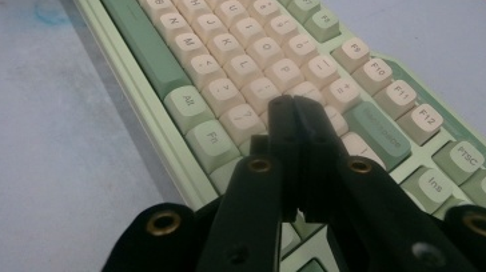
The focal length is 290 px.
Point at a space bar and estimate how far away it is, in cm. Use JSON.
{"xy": [166, 75], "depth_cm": 14.9}
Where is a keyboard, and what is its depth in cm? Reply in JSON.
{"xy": [220, 39], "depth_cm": 16.8}
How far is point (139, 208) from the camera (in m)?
0.14
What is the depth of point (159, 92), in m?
0.15
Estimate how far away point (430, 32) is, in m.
0.27
